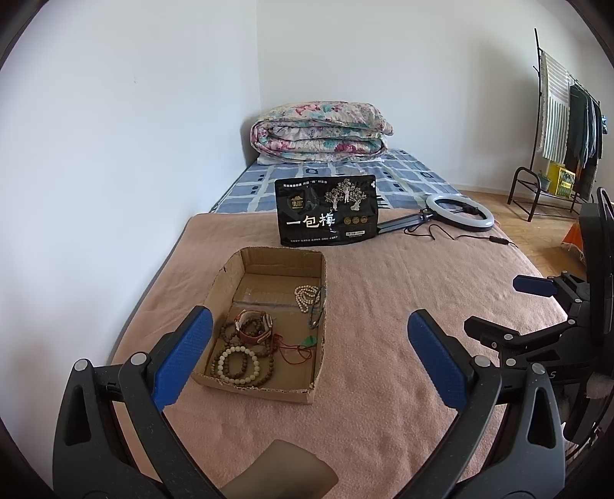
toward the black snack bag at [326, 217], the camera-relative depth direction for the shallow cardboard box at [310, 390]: farther
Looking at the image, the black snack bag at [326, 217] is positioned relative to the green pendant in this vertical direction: up.
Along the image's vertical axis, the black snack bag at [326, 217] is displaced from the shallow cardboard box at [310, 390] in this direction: up.
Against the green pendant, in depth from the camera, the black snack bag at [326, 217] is farther.
